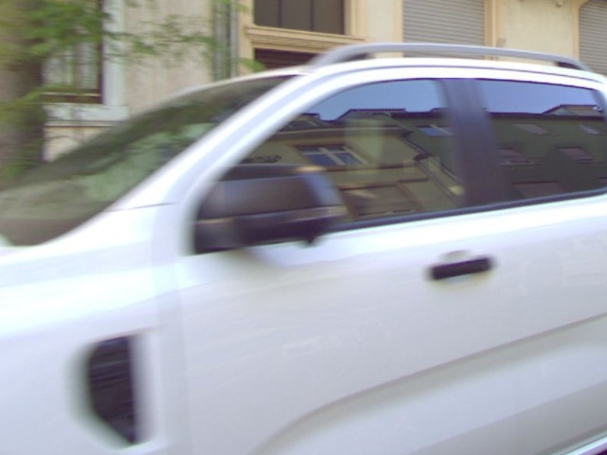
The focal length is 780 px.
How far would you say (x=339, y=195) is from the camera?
320cm

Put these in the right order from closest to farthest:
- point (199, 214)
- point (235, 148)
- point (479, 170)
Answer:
point (235, 148)
point (479, 170)
point (199, 214)

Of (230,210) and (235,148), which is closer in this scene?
(235,148)

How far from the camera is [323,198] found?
3282mm

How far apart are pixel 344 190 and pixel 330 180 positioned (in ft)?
0.46

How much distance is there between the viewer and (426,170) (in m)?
2.65

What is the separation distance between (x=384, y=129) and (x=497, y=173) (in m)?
0.45

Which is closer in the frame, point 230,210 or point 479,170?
point 479,170

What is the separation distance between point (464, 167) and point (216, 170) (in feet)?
2.72

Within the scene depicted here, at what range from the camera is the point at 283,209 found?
351cm

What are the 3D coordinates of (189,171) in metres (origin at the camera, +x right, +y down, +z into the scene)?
(-0.26, -0.13, 1.87)

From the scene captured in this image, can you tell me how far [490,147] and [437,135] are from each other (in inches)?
6.9

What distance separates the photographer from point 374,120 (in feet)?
7.36

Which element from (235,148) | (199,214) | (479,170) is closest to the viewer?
(235,148)

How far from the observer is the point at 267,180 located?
11.8ft

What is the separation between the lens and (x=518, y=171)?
2.43 m

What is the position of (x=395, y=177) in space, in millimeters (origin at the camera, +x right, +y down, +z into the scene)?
(334, -171, 2803)

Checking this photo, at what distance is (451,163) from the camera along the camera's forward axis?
8.12 ft

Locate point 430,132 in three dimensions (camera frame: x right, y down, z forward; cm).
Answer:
(42, -30, 254)

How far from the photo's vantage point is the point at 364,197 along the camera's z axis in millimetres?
2964

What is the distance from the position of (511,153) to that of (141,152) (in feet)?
3.90

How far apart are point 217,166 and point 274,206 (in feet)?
5.69
